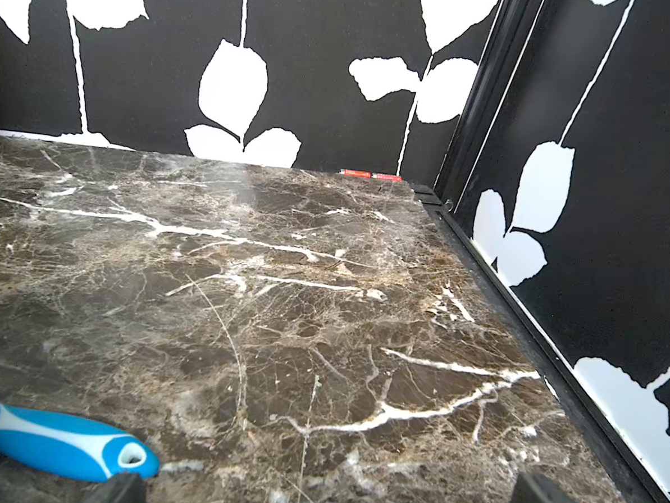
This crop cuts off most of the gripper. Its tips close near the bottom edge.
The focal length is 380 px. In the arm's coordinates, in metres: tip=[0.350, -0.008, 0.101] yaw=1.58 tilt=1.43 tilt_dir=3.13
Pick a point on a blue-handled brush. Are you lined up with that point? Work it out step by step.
Blue-handled brush: at (39, 436)
Where the gripper would land, going straight down: below the picture
Error right in the picture ≈ -0.117 m
Error up in the picture ≈ 0.048 m
Picture right, in the arm's axes = (cos(yaw), sin(yaw)) = (cos(1.58), sin(1.58)) = (-0.009, 1.000)
Picture up, in the arm's axes = (-sin(yaw), cos(yaw)) = (-1.000, -0.009)
Move = error right × picture right + error up × picture up = -0.117 × (-0.009, 1.000) + 0.048 × (-1.000, -0.009) = (-0.047, -0.117) m
New position = tip + move = (0.350, -0.008) + (-0.047, -0.117) = (0.303, -0.125) m
Length of the move = √((-0.047)² + (-0.117)²) = 0.126 m
Lined up (within 0.02 m)? 0.126 ≥ 0.02, so no
